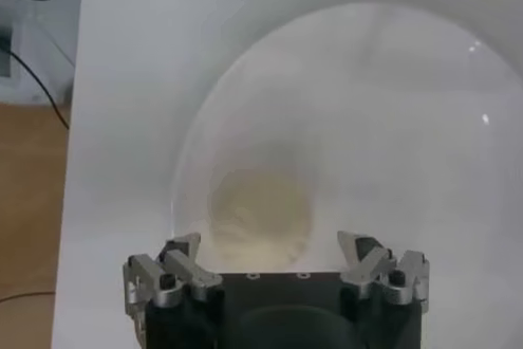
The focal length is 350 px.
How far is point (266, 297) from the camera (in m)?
0.145
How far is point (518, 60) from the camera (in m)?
0.293
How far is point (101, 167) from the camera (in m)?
0.267
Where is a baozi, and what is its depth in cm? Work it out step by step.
Location: (261, 210)
Edges: (207, 219), (312, 219)
Size in the image = 312 - 207 = 105 px
Actual size: about 8.2 cm
Depth = focal length * actual size / size in the image = 350 * 8.2 / 105 = 27.3 cm
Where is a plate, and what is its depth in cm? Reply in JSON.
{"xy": [421, 118], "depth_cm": 27.9}
